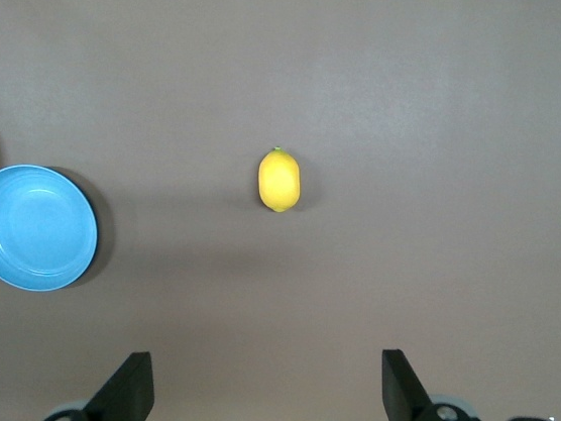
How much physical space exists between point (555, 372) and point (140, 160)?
2.474ft

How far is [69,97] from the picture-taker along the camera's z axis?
599mm

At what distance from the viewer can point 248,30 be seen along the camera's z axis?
567 mm

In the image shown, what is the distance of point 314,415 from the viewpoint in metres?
0.662

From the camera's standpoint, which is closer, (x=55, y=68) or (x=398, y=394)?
(x=398, y=394)

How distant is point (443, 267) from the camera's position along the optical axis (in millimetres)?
606

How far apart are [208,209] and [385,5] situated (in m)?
0.397

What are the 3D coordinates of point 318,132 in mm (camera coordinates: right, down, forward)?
(57, -116, 585)

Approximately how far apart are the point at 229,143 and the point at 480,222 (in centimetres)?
40.5

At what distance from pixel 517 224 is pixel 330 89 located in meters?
0.355

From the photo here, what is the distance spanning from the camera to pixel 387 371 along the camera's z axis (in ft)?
0.452

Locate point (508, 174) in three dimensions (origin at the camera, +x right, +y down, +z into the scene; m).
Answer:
(0.345, -0.055, 0.577)

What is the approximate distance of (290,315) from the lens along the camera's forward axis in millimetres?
635

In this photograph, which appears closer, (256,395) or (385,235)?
(385,235)

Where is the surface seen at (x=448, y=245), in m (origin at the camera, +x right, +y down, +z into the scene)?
(0.263, 0.055, 0.600)

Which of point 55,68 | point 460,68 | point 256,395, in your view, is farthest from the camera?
point 256,395

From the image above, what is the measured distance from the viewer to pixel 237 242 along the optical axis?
0.620m

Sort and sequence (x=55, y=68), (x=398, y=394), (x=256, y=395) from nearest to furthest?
(x=398, y=394)
(x=55, y=68)
(x=256, y=395)

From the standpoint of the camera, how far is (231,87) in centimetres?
58.2

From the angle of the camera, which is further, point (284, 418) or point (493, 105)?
point (284, 418)

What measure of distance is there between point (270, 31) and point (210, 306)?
17.08 inches

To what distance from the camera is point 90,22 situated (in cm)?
58.0

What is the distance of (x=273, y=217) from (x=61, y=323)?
0.404 meters
